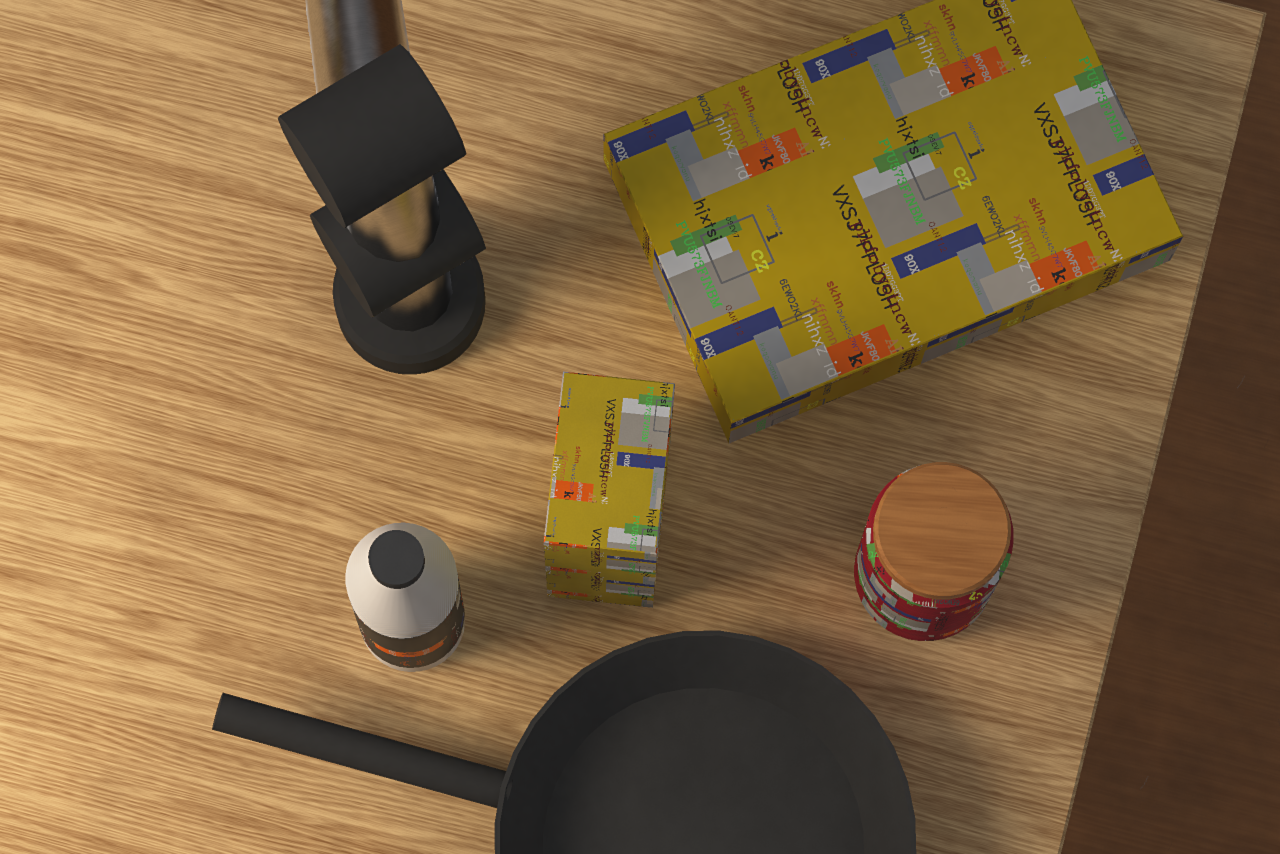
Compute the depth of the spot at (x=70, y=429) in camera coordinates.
2.33 meters
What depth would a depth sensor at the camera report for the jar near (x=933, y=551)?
2.18 meters
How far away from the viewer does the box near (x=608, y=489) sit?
2.16 meters
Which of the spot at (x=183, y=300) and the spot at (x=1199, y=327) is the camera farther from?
the spot at (x=1199, y=327)
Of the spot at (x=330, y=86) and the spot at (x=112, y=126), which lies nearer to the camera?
the spot at (x=330, y=86)
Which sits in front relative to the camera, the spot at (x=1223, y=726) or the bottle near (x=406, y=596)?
the bottle near (x=406, y=596)
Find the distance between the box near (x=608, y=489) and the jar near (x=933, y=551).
0.18 meters
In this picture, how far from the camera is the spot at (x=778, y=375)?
2.29 meters
